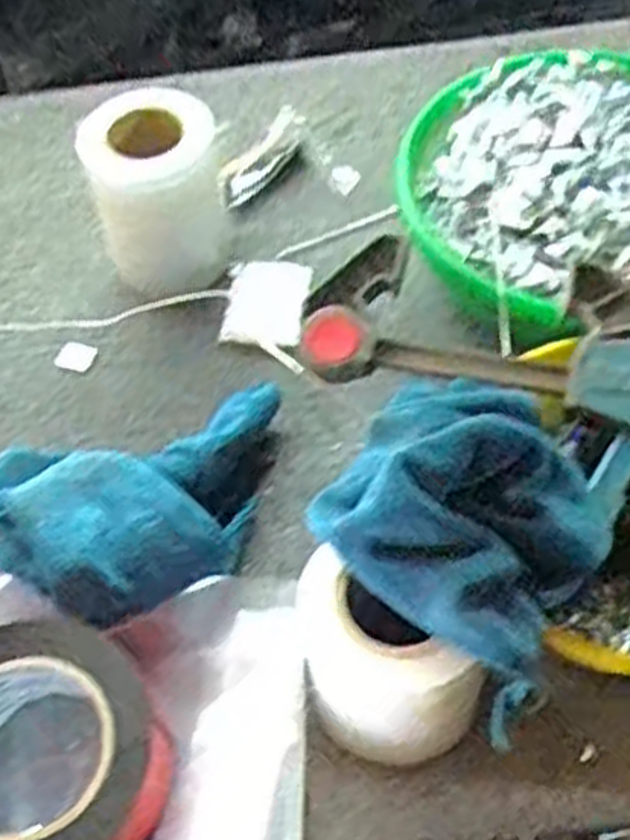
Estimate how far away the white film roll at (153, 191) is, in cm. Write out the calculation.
Edge pixels: (153, 86), (153, 297)
True size ~ 13.8 cm
Apparent size = 297 - 86 = 211 px
Focal length ~ 1030 px
Depth = focal length * true size / apparent size = 1030 * 13.8 / 211 = 67.4 cm
